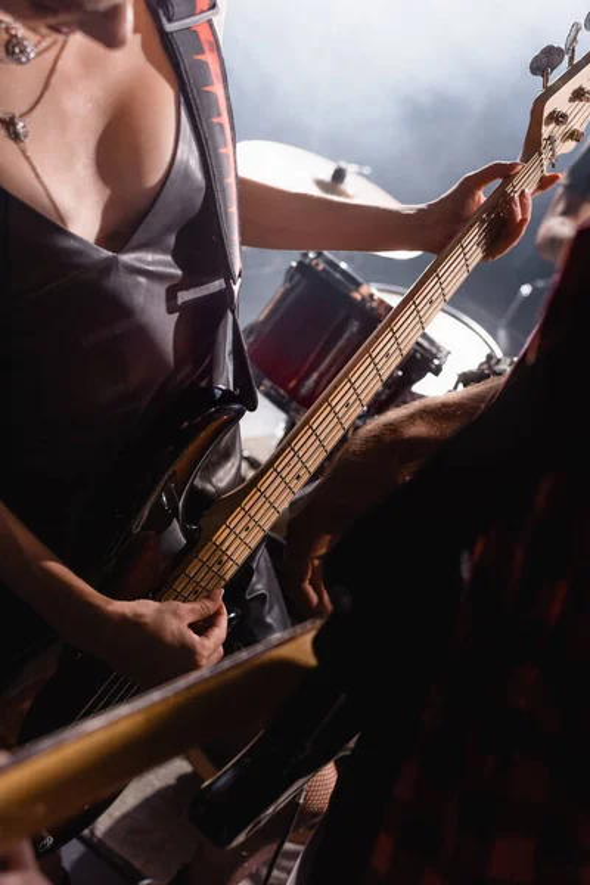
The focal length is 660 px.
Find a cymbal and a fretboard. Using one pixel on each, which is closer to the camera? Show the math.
Cymbal: at (313, 177), depth ≈ 137.0 cm
Fretboard: at (344, 397), depth ≈ 64.9 cm
Comparison: 64.9 < 137.0
Closer to the camera: fretboard
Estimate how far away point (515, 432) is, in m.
0.372
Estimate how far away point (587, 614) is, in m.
0.396
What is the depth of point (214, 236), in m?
0.597
